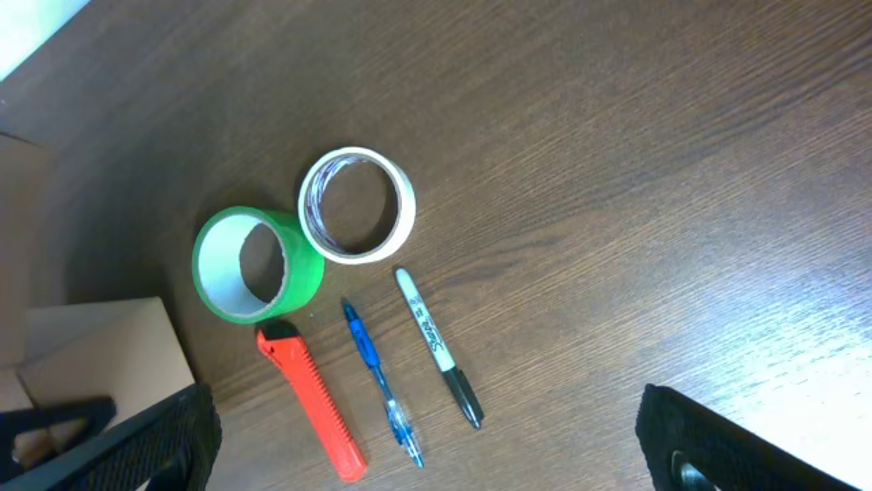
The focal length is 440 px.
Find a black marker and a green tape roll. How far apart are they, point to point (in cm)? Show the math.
Black marker: pixel (455, 379), depth: about 34.1 cm
Green tape roll: pixel (228, 298), depth: about 35.7 cm
Offset in the image plane: about 19.3 cm
Depth offset = 35.7 - 34.1 = 1.6 cm
Straight-line distance = sqrt(offset in the image plane^2 + depth offset^2) = sqrt(19.3^2 + 1.6^2) = 19.4 cm
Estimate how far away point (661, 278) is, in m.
0.314
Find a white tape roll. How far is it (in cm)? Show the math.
Location: (349, 156)
Opposite edges: (299, 205), (414, 205)
Size in pixels = 414 - 299 = 115 px
Actual size: about 9.3 cm
Depth = focal length * actual size / size in pixels = 440 * 9.3 / 115 = 35.6 cm
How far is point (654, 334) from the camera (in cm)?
31.5
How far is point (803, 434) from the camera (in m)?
0.295
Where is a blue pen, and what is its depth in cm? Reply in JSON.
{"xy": [403, 434], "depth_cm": 35.2}
